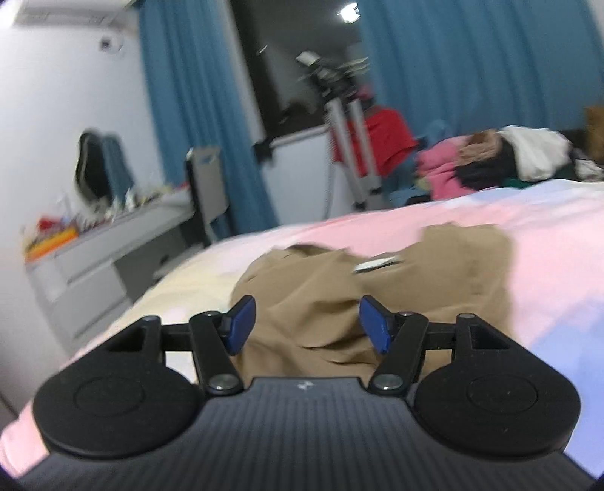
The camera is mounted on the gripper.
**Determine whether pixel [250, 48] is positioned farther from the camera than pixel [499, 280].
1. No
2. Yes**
2

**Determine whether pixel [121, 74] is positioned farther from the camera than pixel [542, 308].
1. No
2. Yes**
2

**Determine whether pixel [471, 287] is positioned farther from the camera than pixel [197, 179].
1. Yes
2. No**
2

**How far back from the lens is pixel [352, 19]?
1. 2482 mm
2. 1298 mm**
2

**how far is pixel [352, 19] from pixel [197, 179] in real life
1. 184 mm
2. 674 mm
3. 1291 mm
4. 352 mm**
3

